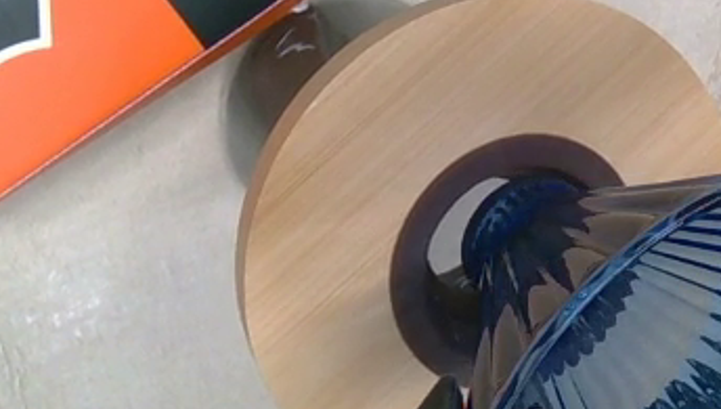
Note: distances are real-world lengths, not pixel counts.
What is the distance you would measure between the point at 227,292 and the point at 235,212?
0.030m

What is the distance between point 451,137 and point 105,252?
17.3cm

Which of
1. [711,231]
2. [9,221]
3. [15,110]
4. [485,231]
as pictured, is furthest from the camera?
[9,221]

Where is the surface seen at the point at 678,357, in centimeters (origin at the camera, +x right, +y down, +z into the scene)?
(6.6, 3.2, 17.9)

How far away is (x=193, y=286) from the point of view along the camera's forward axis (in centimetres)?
33.2

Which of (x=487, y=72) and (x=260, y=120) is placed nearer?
(x=487, y=72)

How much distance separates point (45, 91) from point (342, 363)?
0.110m

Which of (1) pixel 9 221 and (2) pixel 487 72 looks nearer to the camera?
(2) pixel 487 72

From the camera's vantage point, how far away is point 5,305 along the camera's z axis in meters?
0.317

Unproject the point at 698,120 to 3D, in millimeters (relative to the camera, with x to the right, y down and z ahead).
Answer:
(78, -20, 200)

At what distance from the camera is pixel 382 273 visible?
189mm

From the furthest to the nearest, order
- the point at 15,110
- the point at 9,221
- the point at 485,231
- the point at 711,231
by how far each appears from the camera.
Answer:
1. the point at 9,221
2. the point at 15,110
3. the point at 485,231
4. the point at 711,231

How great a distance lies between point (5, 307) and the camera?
0.317 meters

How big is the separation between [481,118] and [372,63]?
0.084 feet

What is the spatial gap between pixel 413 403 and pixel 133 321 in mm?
156

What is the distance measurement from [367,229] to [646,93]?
0.068 meters

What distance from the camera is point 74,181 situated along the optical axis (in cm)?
31.1

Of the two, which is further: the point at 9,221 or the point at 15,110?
the point at 9,221

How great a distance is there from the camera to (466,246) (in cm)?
20.0

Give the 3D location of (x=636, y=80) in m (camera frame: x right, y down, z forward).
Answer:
(0.060, -0.027, 0.191)

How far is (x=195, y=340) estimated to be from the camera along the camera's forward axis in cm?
33.8

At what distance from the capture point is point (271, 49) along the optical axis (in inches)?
11.94

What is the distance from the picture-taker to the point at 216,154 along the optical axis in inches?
12.59
